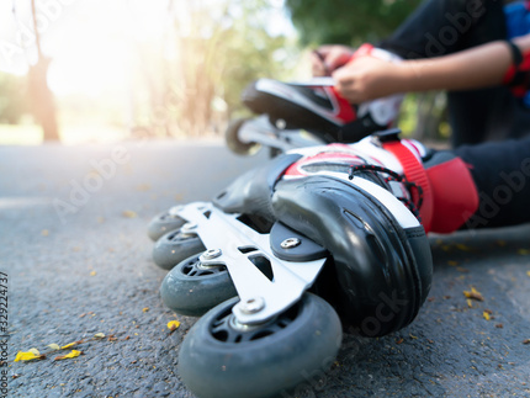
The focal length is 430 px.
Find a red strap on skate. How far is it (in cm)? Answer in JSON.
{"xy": [414, 178], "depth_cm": 39.0}
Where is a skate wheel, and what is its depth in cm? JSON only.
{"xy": [259, 353], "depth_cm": 22.4}
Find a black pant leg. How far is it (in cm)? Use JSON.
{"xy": [523, 181], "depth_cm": 47.3}
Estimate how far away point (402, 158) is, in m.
0.399
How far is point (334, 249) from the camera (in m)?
0.282
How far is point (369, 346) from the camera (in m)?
0.307
